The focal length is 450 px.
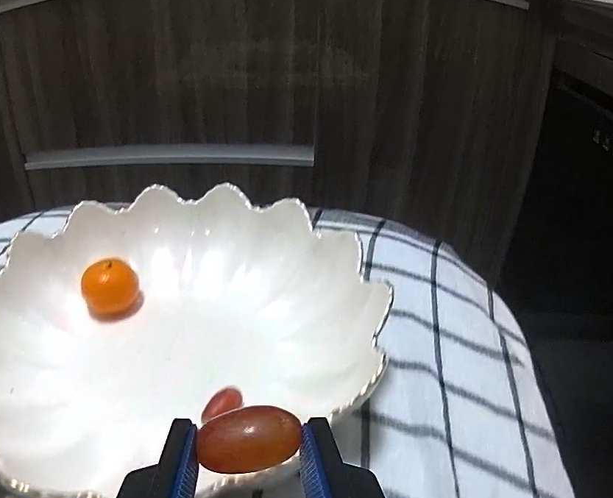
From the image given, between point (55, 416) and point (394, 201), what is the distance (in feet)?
2.360

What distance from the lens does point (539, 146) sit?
720 millimetres

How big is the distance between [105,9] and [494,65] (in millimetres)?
662

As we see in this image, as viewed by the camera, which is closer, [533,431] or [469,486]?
[469,486]

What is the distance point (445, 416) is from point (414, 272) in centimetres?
15.3

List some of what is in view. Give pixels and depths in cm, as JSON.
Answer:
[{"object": "red grape tomato", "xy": [250, 439], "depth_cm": 10.6}]

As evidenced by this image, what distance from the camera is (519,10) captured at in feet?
2.099

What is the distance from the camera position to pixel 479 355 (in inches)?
12.14

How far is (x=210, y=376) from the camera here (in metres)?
0.282

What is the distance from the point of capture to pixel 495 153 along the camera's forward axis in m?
0.787

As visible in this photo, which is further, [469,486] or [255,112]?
[255,112]

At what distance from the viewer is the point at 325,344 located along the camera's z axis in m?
0.283

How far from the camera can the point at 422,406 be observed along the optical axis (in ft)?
0.874

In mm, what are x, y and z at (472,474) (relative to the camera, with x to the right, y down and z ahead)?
(99, 125, 225)

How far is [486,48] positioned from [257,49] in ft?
1.261

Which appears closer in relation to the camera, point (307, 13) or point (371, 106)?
point (307, 13)

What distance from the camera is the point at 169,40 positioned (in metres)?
0.685

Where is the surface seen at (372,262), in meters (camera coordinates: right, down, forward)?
(0.059, 0.011, 0.404)
